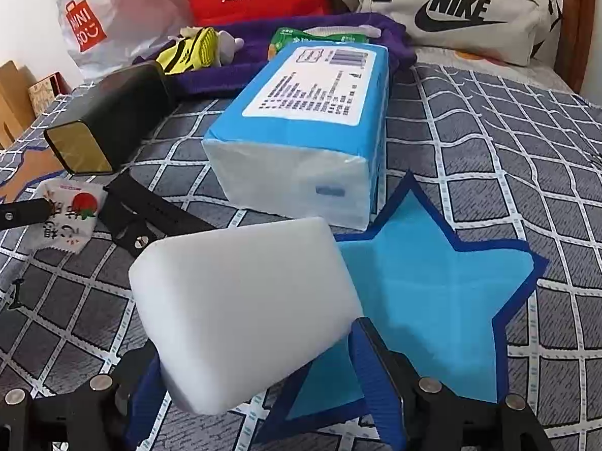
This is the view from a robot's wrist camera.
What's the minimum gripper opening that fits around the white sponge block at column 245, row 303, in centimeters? It measures about 5.5 centimeters.
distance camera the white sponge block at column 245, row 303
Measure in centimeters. It's about 10.1 centimeters away.
